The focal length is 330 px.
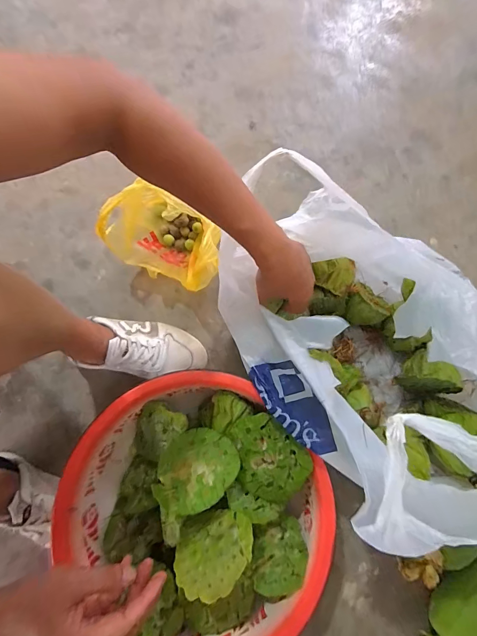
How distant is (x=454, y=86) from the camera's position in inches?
26.50

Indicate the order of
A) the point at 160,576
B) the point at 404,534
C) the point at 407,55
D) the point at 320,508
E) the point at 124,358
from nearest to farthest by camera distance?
the point at 404,534 → the point at 160,576 → the point at 320,508 → the point at 124,358 → the point at 407,55

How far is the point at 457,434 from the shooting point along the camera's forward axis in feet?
0.998

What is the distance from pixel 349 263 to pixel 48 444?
1.941 feet

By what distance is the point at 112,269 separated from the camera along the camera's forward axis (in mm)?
626

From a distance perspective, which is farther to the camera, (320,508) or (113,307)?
(113,307)

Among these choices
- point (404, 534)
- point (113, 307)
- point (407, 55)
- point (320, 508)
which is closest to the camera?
point (404, 534)

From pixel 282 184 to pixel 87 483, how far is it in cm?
60.9

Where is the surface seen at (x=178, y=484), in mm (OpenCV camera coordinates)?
(-71, 200, 421)

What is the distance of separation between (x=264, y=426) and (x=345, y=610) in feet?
1.004

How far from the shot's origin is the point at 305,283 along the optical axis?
15.40 inches

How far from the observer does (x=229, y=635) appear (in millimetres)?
443

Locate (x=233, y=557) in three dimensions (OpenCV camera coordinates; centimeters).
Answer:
(-0.4, 26.1, 38.4)

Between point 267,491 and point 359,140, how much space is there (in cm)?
65.6

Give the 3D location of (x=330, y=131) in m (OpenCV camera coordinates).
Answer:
(0.192, -0.390, 0.662)

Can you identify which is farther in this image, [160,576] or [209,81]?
[209,81]

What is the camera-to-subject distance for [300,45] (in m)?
0.723

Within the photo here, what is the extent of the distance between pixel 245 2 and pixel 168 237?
0.648m

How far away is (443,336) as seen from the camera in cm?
38.3

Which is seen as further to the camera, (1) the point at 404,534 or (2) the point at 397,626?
(2) the point at 397,626

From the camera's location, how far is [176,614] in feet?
1.409

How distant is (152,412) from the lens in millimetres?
494

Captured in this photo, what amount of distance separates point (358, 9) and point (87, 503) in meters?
1.125
